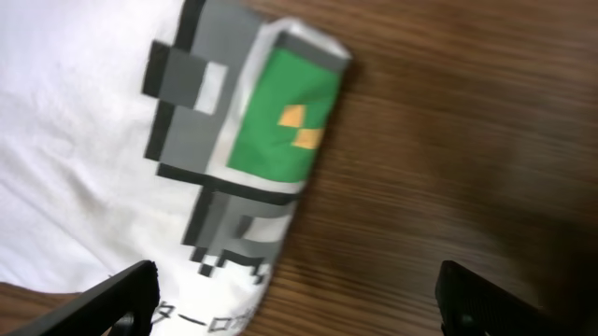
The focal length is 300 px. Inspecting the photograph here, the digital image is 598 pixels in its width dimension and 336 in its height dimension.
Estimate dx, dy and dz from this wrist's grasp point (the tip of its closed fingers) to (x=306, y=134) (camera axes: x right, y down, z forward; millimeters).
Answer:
(4, -48, 29)

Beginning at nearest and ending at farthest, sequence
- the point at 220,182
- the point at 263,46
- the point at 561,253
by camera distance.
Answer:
1. the point at 263,46
2. the point at 220,182
3. the point at 561,253

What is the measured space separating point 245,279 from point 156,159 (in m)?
0.075

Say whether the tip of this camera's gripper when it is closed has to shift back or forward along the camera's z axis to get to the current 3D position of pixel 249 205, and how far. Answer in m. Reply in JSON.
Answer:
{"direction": "forward", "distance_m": 0.041}

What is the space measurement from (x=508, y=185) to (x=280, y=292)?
13.7 cm

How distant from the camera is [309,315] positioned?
7.44 inches

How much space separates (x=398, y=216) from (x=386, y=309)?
0.064m

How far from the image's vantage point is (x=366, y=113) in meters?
0.141

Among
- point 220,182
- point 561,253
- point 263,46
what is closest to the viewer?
point 263,46

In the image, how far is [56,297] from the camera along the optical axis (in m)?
0.206

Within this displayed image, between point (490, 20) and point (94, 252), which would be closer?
point (490, 20)

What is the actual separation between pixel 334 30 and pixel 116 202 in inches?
4.85

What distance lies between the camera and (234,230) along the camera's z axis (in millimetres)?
141

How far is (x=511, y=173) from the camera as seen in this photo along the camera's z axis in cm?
14.4

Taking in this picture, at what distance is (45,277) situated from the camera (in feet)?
0.510

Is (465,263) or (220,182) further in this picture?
(465,263)

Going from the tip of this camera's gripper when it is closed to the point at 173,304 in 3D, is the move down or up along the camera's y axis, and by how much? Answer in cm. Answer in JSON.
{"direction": "down", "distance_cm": 3.6}

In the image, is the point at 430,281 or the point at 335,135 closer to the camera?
the point at 335,135

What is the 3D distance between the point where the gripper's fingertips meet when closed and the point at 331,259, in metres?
0.081

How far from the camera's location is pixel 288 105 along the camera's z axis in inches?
4.62

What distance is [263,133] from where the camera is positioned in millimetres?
122

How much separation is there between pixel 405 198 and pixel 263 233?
74 mm

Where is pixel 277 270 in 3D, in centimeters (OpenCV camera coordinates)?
(-1.3, 6.0, 17.9)

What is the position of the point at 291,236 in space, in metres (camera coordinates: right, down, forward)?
(-0.005, 0.038, 0.169)

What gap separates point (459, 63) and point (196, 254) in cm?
14.8

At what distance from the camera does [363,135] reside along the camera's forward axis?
14.5 centimetres

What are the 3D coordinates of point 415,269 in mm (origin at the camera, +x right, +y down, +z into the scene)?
(64, 56, 169)
